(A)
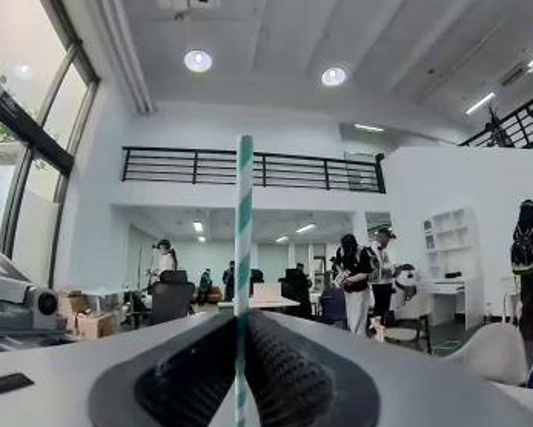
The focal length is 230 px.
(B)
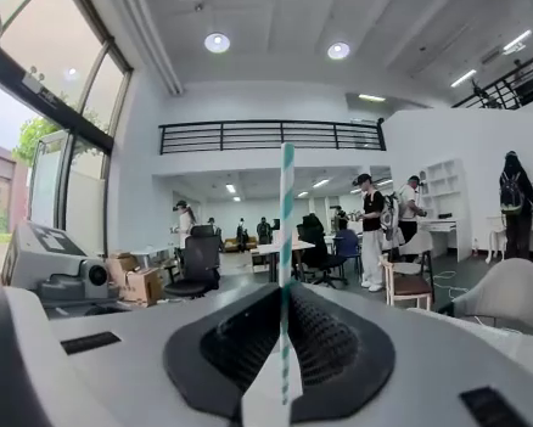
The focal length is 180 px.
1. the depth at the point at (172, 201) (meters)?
4.7 m
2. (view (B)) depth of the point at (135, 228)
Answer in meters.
3.1 m
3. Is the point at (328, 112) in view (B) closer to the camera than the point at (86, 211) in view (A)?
No
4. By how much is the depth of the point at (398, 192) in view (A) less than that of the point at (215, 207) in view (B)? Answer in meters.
1.8 m
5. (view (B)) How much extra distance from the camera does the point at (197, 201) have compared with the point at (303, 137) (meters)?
2.2 m
